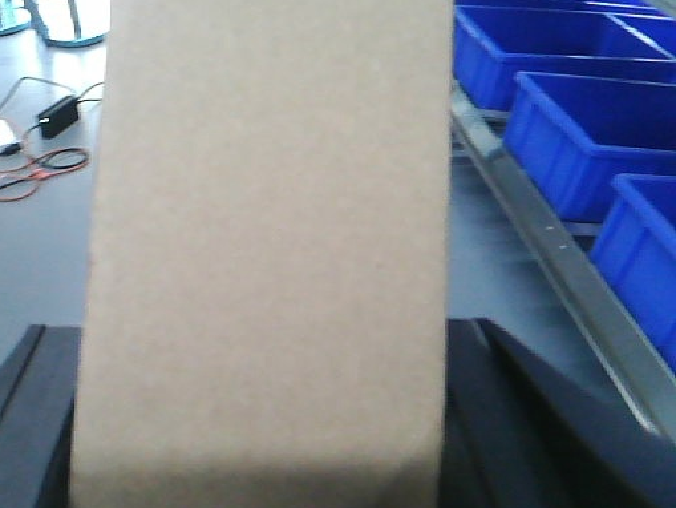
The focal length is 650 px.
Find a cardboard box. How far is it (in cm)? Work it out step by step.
Location: (271, 154)
Edge pixels: (93, 203), (446, 211)
Apparent size = sqrt((446 - 93)^2 + (211 - 203)^2) = 353 px
True size ≈ 4.4 cm
Distance from the camera = focal length * true size / apparent size = 650 * 4.4 / 353 = 8.1 cm
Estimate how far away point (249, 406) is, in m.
0.08
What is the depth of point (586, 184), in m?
1.16
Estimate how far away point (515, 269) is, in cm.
165.7
